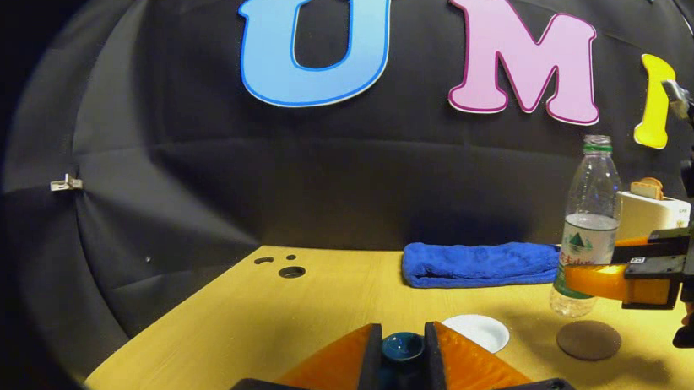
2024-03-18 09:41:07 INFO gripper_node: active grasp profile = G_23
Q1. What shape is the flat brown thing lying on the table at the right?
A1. Round

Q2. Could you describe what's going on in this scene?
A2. A light wooden table stands in front of a black fabric backdrop with big colourful letters hung on it. A blue cloth, a white dish, a clear bottle and a toaster with bread are set out on and around the table. Orange-tipped grippers reach in, one at the bottom and another beside the bottle on the right.

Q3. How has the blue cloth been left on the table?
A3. It is folded up and lying flat near the back edge.

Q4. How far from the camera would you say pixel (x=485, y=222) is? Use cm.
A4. 53.7

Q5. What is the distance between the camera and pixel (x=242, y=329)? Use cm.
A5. 31.8

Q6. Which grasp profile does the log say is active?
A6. G_23

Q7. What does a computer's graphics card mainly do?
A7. It renders images for the display.

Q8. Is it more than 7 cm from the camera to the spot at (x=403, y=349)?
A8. yes

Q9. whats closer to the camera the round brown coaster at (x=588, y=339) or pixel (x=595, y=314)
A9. round brown coaster at (x=588, y=339)

